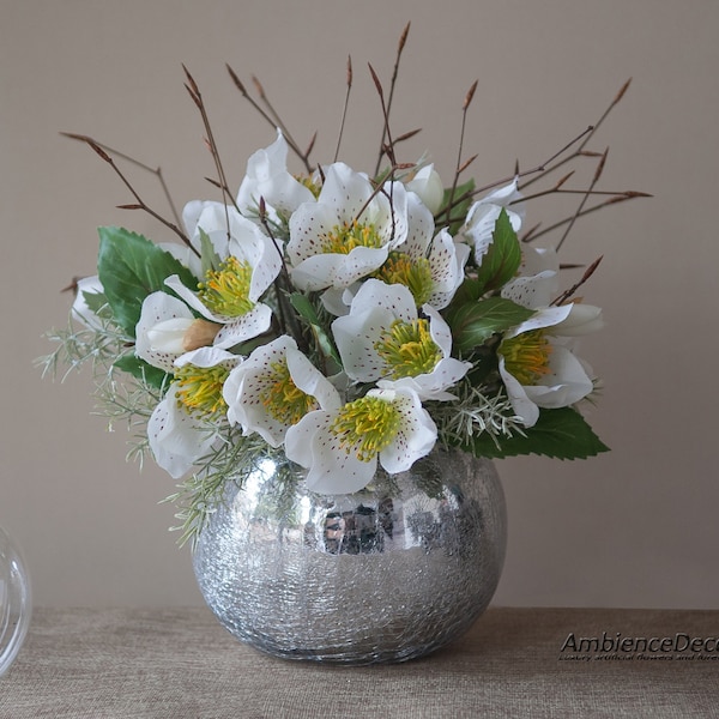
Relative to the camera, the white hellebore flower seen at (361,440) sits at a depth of 70 centimetres.
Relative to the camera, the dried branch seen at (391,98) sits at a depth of 76 centimetres.
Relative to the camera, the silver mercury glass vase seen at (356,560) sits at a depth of 72 centimetres.
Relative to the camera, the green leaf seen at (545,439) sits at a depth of 75 centimetres.
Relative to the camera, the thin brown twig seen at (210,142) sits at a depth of 73 centimetres.
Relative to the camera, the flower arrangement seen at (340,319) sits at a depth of 70 centimetres.
